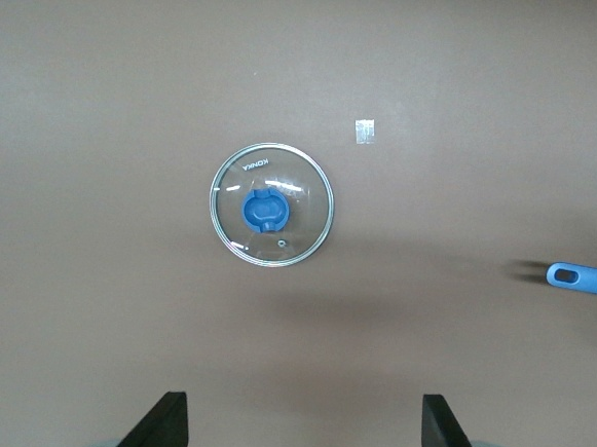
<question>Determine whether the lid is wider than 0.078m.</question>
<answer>Yes</answer>
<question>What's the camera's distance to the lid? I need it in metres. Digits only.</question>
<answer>0.50</answer>
